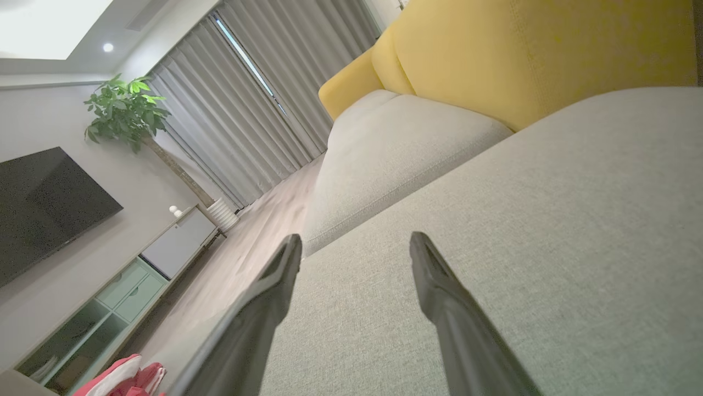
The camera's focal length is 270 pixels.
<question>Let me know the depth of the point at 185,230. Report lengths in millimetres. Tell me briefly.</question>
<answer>Looking through the camera, the point at 185,230 is about 2583 mm away.</answer>
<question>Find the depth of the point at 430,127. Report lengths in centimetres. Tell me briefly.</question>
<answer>The distance between the lens and the point at 430,127 is 70.7 cm.</answer>
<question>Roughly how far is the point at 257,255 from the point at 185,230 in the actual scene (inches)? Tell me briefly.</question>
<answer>As the crow flies, the point at 257,255 to the point at 185,230 is 44.9 in.</answer>
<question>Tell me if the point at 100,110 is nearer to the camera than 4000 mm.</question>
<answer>Yes</answer>
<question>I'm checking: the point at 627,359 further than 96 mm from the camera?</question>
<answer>Yes</answer>
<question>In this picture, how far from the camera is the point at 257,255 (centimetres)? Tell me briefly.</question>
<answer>Seen from the camera, the point at 257,255 lies at a depth of 193.3 cm.</answer>
